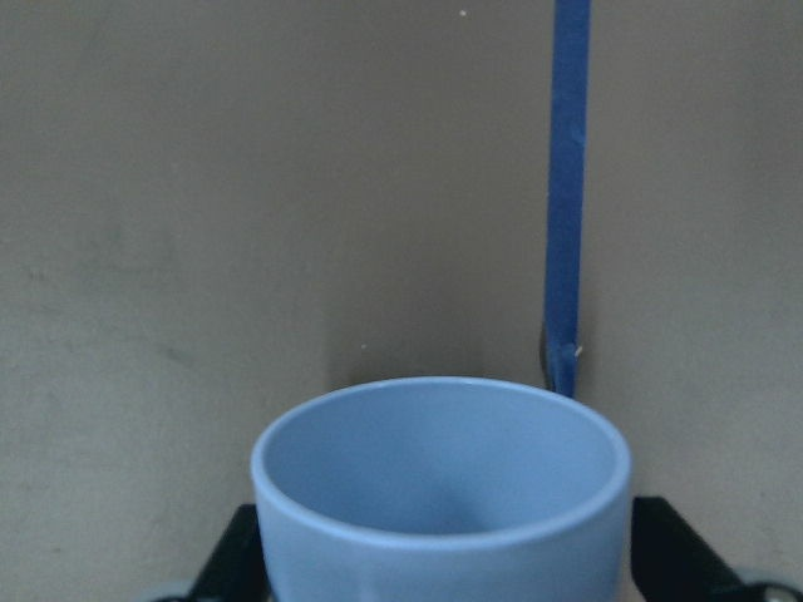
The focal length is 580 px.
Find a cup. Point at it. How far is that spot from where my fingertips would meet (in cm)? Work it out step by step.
Where the fingertips would meet: pixel (447, 512), depth: about 16.0 cm
Cup: pixel (433, 488), depth: about 16.1 cm
Ahead = object depth - fingertip depth = 16.1 - 16.0 = 0.1 cm
Right of the fingertips: about -0.4 cm
Down from the fingertips: about -0.6 cm
Total distance = sqrt(ahead^2 + right^2 + down^2) = sqrt(0.1^2 + (-0.4)^2 + (-0.6)^2) = 0.7 cm
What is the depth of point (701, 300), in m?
0.165
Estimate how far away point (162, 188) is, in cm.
15.6
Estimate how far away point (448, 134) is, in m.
0.157
